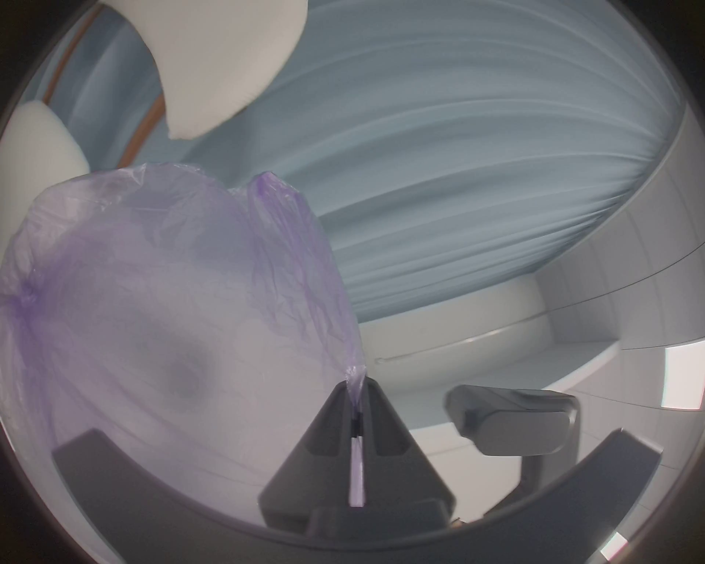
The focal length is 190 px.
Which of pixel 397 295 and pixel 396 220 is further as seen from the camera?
pixel 397 295

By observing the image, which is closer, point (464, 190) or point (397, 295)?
point (464, 190)

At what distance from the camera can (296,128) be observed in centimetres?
25.4

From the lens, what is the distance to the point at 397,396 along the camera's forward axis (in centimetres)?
219.3

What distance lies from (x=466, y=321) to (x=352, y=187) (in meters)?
2.357

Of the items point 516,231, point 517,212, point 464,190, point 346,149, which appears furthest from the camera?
point 516,231

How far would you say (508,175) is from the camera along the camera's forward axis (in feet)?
1.503

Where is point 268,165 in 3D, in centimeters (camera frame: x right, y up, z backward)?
(-15.2, 21.0, -29.1)

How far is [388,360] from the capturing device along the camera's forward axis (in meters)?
2.346

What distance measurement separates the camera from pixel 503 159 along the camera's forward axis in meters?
0.365

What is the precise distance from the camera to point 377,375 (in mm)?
2357

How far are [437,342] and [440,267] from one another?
1.456 meters

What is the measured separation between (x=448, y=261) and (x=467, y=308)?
1454mm

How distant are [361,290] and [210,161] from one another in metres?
1.116

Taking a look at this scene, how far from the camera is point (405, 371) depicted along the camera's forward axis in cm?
228.2

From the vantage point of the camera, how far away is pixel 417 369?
2248 mm

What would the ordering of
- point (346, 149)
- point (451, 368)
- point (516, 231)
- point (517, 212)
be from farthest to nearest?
point (451, 368)
point (516, 231)
point (517, 212)
point (346, 149)

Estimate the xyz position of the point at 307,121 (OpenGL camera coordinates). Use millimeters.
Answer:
(-74, 262, -248)

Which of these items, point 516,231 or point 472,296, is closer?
point 516,231

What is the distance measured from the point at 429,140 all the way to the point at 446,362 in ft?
8.100

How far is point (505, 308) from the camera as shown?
6.600 feet

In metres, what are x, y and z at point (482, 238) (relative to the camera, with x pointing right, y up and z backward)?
(0.677, 0.228, -0.863)

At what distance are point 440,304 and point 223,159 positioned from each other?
96.93 inches
